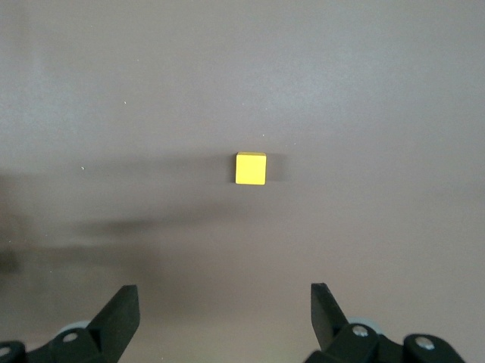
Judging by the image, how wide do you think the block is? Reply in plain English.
About 5.0 cm, judging by the image.
